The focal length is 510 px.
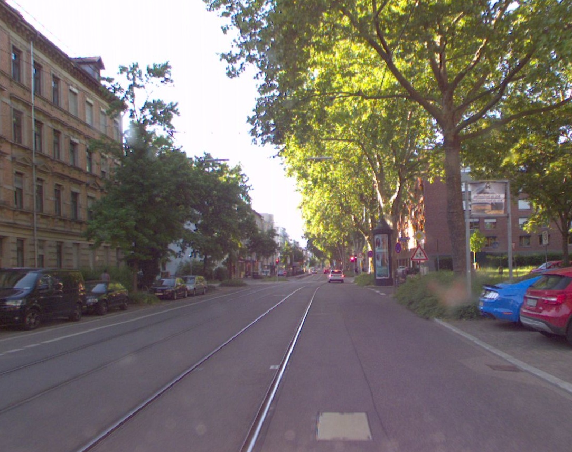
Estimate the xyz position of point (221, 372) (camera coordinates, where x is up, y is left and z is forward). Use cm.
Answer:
(-215, 93, 752)

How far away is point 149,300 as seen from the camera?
95.6 ft

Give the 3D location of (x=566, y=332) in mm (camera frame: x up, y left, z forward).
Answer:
(-1908, -5113, 8772)

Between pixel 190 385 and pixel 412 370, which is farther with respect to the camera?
pixel 412 370

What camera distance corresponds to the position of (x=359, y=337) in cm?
1095

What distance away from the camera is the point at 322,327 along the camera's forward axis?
515 inches

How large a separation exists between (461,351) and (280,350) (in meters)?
3.39

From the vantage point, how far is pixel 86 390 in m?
6.77

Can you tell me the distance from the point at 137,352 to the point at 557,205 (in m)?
26.7

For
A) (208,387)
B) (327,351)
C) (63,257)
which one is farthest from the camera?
(63,257)

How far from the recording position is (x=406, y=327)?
13000 millimetres

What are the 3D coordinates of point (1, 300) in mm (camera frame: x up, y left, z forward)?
(-2316, 8616, 16348)

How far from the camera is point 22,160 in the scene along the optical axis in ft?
96.0

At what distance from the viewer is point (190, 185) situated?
93.5ft

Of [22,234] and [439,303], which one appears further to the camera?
[22,234]

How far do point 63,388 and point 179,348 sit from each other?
3342 mm

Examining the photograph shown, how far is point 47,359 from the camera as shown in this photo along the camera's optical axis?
9.60 m

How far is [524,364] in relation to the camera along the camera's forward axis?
798 centimetres

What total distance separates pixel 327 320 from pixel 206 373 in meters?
7.69

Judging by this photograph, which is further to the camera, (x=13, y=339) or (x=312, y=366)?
(x=13, y=339)

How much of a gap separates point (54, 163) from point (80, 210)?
13.7 feet

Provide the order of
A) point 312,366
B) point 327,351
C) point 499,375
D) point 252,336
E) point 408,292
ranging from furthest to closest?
1. point 408,292
2. point 252,336
3. point 327,351
4. point 312,366
5. point 499,375

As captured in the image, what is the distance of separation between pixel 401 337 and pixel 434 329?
1936mm
